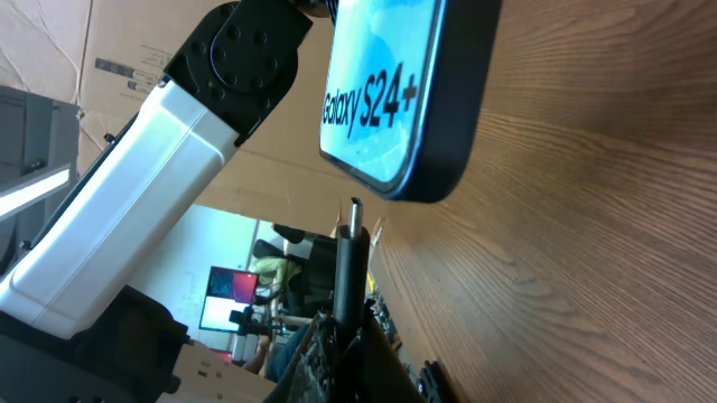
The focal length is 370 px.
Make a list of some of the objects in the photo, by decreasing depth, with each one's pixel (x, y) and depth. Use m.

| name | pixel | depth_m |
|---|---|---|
| black office chair | [309, 291] | 3.198 |
| computer monitor | [229, 290] | 2.279 |
| cardboard box | [279, 175] | 0.820 |

